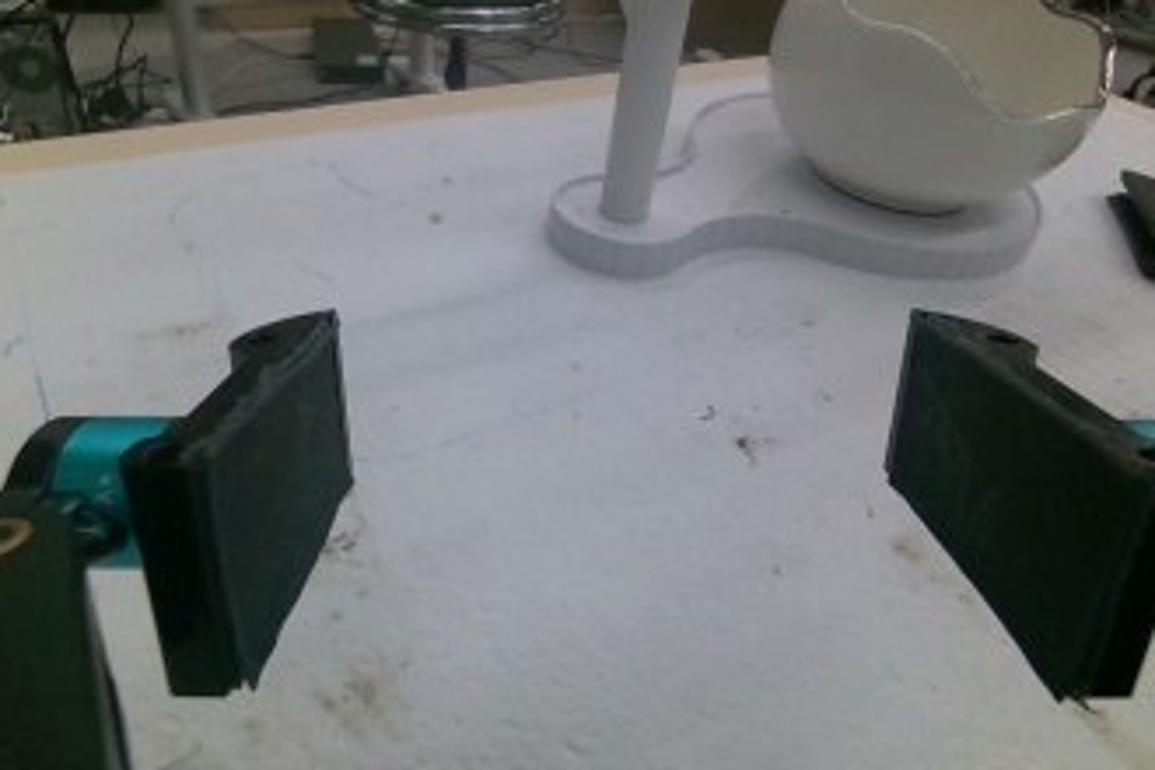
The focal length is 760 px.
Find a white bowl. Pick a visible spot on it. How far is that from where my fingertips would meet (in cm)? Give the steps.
Where the fingertips would meet: at (618, 400), depth ≈ 11.4 cm
White bowl: at (936, 75), depth ≈ 27.3 cm
Forward = object depth − fingertip depth = 27.3 − 11.4 = 15.9 cm
Right of the fingertips ≈ 12.9 cm
Down from the fingertips ≈ -10.7 cm
Distance = √(forward² + right² + down²) = √(15.9² + 12.9² + (-10.7)²) = 23.1 cm
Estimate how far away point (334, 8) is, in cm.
219.2
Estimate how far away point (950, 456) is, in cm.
9.1
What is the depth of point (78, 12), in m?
2.167
